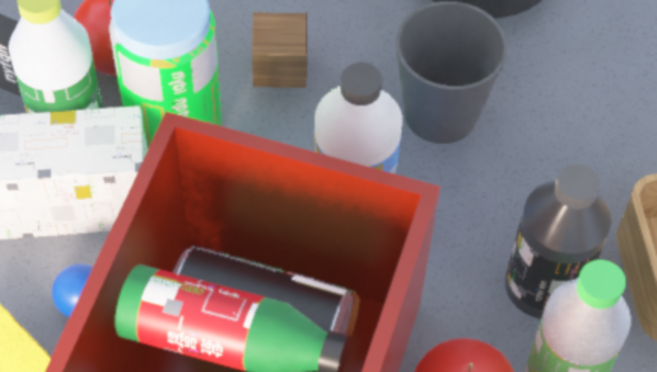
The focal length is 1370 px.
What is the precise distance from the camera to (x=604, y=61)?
121.8 cm

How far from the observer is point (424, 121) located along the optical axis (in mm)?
1138

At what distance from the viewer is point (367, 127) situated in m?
1.011

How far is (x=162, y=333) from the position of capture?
0.893m

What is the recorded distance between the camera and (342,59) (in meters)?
1.212

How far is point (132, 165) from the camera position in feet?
3.434
